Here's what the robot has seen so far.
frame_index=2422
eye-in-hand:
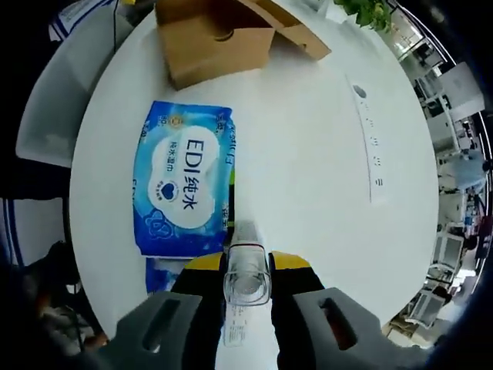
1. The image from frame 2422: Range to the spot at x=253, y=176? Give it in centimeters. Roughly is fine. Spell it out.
Twenty-one centimetres
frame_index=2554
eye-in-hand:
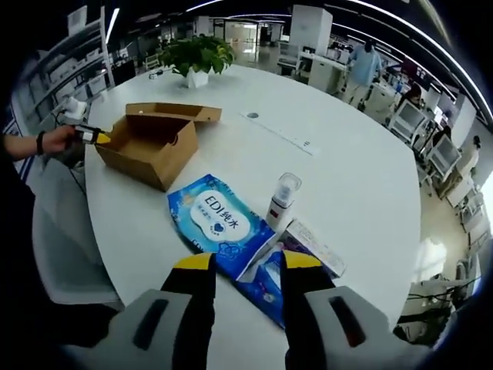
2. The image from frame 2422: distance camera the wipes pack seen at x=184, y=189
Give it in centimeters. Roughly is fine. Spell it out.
Sixteen centimetres
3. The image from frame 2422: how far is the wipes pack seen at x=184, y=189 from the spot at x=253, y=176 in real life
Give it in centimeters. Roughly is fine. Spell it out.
Nine centimetres
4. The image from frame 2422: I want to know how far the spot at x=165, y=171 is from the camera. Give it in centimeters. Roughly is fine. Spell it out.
Fifteen centimetres
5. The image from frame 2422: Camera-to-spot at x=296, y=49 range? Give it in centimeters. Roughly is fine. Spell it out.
Twenty-five centimetres
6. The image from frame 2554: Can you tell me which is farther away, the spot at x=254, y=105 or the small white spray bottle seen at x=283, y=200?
The spot at x=254, y=105
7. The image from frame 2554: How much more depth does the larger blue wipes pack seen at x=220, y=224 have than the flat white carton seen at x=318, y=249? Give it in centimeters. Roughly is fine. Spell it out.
Four centimetres
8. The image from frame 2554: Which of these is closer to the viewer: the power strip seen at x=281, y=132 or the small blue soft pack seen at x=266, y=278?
The small blue soft pack
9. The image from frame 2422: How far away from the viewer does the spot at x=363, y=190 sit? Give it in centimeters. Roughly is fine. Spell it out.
Twenty-three centimetres
